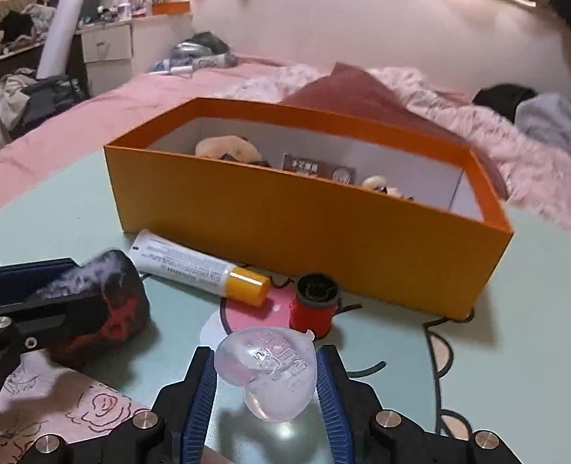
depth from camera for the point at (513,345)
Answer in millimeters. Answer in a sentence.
The range from the camera to the point at (513,345) is 166 mm.
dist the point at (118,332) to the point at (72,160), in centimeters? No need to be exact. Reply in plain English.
Straight-line distance, the point at (118,332) to the point at (72,160): 71 cm.
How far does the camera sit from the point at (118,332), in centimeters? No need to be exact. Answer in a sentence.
In camera coordinates, the point at (118,332) has a depth of 14 cm.
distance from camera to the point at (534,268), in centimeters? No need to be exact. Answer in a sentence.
From where the picture was taken, the point at (534,268) is about 23 cm away.
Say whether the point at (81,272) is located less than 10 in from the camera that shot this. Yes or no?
yes
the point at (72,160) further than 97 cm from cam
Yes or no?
no
